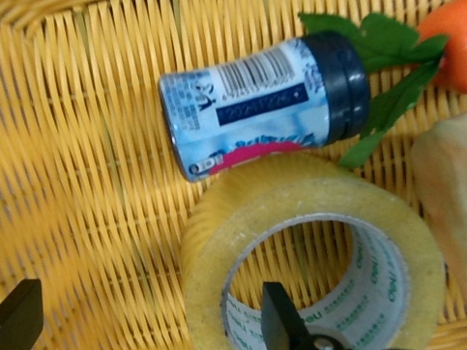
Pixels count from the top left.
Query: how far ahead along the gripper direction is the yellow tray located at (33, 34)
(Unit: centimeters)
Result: 2.8
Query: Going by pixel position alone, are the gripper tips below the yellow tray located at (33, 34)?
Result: yes
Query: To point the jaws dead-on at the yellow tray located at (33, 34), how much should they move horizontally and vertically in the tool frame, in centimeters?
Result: left 5.9, up 11.5
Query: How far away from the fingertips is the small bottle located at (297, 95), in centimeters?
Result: 10.1
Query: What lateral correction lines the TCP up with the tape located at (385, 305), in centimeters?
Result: right 10.5
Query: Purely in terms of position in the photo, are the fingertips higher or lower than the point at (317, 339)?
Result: higher
